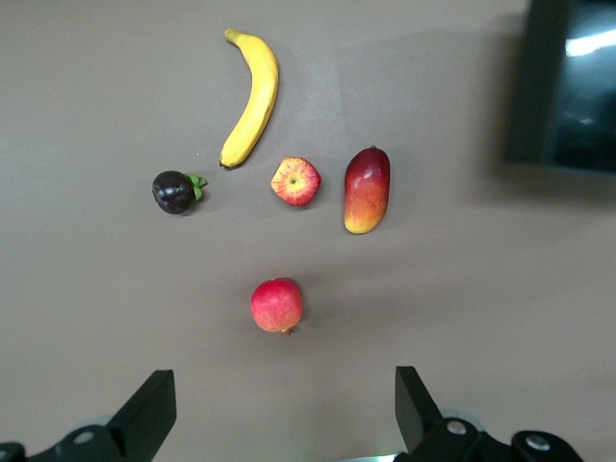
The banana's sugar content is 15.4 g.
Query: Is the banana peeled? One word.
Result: No
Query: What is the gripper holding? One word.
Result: Nothing
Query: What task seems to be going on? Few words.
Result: Picking up fruit and vegetables
Query: Which one is more distant from the lens: the surface at column 441, row 366 or the surface at column 403, row 384?
Result: the surface at column 441, row 366
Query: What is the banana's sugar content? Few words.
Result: 15.4 g
